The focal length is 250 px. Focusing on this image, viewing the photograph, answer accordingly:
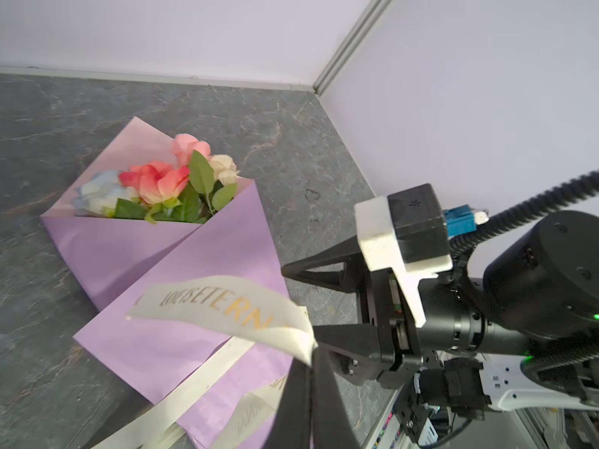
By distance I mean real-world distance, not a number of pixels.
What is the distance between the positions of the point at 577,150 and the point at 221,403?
0.758 meters

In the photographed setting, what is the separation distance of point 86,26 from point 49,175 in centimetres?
21.8

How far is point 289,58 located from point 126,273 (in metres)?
0.610

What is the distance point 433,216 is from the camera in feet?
0.406

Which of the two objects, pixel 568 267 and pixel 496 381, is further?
pixel 496 381

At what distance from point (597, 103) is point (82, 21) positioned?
880 mm

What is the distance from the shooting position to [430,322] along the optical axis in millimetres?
185

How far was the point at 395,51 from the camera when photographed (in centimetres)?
65.1

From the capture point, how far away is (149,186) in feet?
1.058

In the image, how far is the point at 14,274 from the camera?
281mm

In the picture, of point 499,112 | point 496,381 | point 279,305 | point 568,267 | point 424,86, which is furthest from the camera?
point 424,86

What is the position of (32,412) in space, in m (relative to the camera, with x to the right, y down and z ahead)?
(-0.257, 0.169, 0.252)

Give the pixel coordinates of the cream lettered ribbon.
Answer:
(221, 301)

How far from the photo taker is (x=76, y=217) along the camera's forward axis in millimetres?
298

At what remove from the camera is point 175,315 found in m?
0.106

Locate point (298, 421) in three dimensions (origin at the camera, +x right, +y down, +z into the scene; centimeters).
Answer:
(0.0, 4.5, 6.3)

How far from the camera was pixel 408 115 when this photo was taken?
26.61 inches

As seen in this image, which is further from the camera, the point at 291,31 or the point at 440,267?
the point at 291,31
